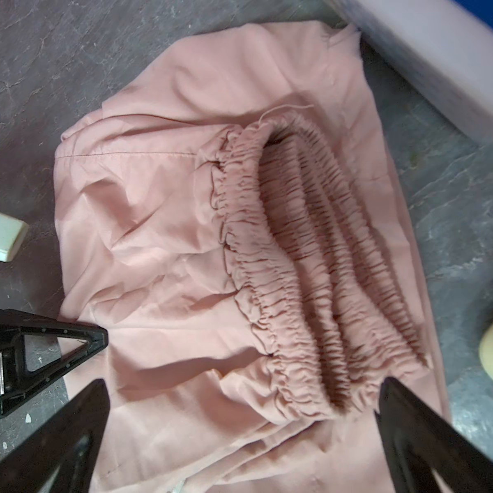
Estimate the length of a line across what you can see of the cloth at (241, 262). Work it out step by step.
Actual size ≈ 26.7 cm
Opposite edges: (63, 274), (416, 252)
Size in pixels = √((416 − 63)² + (274 − 252)²) = 354 px
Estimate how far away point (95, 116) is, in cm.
23.3
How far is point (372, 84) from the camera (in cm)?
17.8
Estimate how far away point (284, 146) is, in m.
0.169
